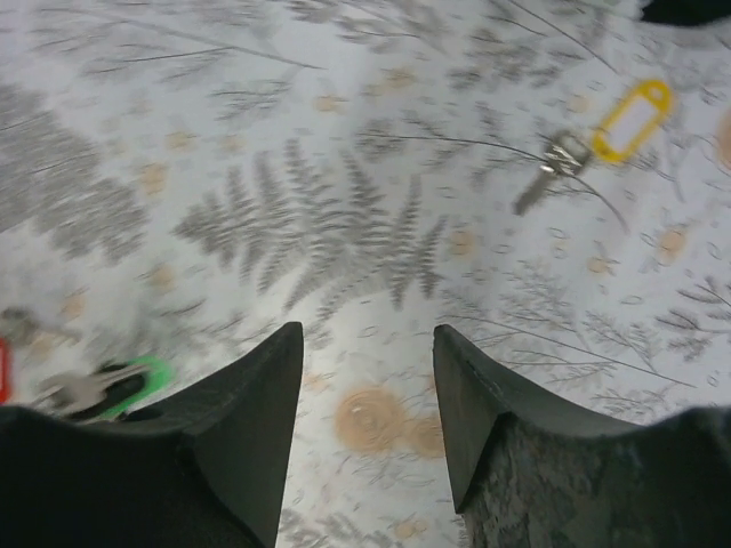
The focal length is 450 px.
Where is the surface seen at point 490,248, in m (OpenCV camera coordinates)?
(0.068, -0.017, 0.253)

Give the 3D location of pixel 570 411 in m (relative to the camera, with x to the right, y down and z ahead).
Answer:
(0.036, 0.024, 0.080)

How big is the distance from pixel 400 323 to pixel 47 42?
0.839 ft

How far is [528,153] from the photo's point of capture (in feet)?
0.798

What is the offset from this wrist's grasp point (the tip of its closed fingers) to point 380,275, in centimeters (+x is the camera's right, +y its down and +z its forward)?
(0.7, -2.1, 11.0)

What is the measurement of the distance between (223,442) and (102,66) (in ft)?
0.869

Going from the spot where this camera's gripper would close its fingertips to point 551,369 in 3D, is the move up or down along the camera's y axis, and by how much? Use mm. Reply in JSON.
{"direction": "down", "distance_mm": 35}

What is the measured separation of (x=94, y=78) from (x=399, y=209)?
0.188 m

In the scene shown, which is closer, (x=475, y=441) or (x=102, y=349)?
(x=475, y=441)

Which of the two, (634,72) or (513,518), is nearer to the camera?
(513,518)

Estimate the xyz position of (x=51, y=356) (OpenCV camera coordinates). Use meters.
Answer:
(-0.201, 0.049, 0.280)

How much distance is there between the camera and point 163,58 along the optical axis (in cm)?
24.7

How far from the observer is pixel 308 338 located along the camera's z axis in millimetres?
268

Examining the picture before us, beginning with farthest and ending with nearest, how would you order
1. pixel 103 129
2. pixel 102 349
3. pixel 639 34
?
pixel 102 349
pixel 103 129
pixel 639 34

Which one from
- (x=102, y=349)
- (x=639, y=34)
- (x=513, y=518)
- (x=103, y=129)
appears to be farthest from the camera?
(x=102, y=349)

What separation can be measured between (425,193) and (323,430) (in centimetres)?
15.6

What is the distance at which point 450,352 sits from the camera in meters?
0.117

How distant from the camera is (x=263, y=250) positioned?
26.1 centimetres

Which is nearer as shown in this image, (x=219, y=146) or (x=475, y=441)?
(x=475, y=441)

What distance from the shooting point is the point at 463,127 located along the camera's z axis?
24.3 centimetres

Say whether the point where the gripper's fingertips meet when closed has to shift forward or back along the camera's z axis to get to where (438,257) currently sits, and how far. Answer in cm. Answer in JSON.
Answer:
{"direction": "forward", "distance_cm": 10.6}

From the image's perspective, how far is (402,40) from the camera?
23.8 centimetres

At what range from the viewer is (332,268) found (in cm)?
26.0

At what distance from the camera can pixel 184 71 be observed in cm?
24.7

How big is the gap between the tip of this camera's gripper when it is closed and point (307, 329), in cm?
12.4

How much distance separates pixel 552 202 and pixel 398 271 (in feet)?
0.307

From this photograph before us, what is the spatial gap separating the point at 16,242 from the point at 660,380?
1.294 feet
